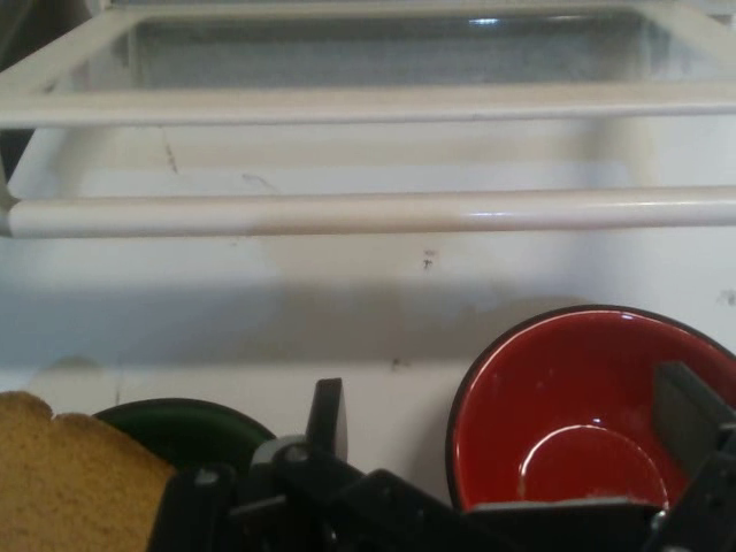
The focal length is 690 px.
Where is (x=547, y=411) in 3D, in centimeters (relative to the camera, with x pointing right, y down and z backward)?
(9.1, 6.9, -35.4)

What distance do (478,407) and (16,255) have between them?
0.992 feet

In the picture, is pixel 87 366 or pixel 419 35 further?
pixel 419 35

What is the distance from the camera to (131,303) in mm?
417

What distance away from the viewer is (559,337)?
0.34 m

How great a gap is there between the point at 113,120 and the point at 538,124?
0.979 feet

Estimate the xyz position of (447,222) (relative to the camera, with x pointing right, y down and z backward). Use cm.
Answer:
(3.5, -2.3, -30.3)

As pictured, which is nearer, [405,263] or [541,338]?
[541,338]

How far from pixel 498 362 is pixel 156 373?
19.1 cm

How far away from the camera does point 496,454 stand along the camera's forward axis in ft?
1.10

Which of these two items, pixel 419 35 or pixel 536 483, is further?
pixel 419 35

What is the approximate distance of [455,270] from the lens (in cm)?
42.5

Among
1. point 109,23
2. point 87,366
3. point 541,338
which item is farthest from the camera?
point 109,23

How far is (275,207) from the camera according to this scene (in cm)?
30.3

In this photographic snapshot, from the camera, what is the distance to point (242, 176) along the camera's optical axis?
18.49 inches

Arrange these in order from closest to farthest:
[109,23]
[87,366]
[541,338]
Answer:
1. [541,338]
2. [87,366]
3. [109,23]

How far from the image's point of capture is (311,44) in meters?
0.52

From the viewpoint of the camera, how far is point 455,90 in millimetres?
312

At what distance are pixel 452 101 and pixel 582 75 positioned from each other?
252mm

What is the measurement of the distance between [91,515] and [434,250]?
0.24 meters

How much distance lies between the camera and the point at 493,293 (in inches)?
16.36

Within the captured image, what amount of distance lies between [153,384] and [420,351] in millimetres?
150

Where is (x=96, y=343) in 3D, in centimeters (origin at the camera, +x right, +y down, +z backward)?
(-15.7, 3.9, -40.2)
